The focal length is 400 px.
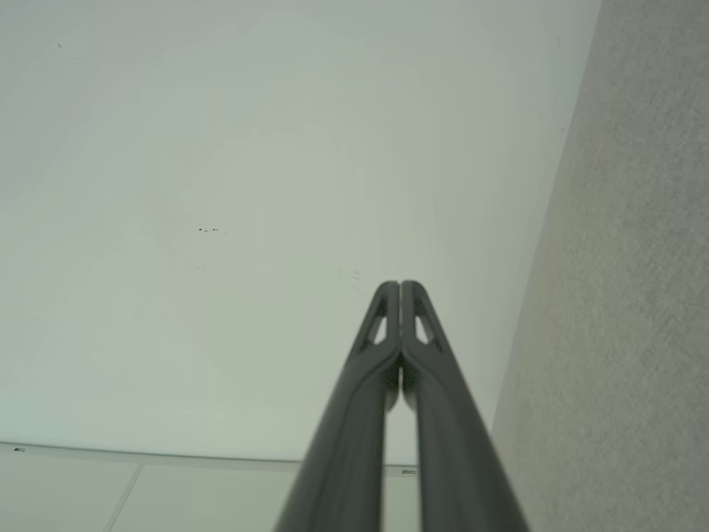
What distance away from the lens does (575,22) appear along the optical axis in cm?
45.2

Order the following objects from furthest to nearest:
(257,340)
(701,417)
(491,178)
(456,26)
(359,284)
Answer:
(257,340) > (359,284) > (491,178) > (456,26) > (701,417)

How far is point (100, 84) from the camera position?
1.882 ft

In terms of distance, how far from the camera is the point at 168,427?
975 mm

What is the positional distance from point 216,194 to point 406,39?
1.216ft

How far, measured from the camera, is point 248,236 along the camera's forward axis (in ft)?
2.28

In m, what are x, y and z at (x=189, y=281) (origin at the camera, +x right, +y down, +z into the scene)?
(-0.307, 0.029, 0.767)

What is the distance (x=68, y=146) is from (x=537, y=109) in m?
0.70

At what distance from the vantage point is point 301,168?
2.000 ft

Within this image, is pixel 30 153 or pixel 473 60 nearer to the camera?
pixel 473 60

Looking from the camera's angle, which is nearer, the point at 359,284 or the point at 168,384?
the point at 359,284

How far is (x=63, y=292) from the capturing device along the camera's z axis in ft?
2.62

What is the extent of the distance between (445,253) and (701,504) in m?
0.53

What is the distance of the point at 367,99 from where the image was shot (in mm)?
537

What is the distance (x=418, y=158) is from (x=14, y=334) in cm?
88.7

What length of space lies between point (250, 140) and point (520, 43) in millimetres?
391

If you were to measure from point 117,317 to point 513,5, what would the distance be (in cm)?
88.0

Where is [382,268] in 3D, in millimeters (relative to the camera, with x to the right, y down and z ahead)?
(50, 4, 702)

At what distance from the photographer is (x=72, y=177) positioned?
666mm

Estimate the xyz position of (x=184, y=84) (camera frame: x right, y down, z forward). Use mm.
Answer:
(-231, -248, 559)

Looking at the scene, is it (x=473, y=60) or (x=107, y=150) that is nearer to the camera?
(x=473, y=60)

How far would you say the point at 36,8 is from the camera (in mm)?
510

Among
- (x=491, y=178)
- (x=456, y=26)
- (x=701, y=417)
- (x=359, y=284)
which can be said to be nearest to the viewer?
(x=701, y=417)
